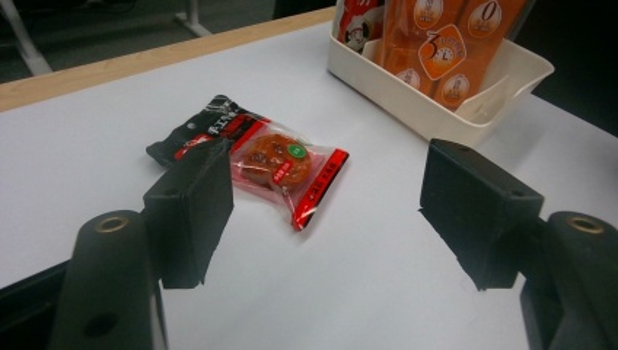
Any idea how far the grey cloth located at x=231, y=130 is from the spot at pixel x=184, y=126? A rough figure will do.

I can't spot any grey cloth.

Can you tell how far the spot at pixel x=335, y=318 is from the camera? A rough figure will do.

The distance between the lens and the spot at pixel x=335, y=318 is 22 cm.

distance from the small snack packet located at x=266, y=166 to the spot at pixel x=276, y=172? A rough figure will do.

distance from the small snack packet located at x=266, y=166 to the spot at pixel x=276, y=172 is roughly 1 cm

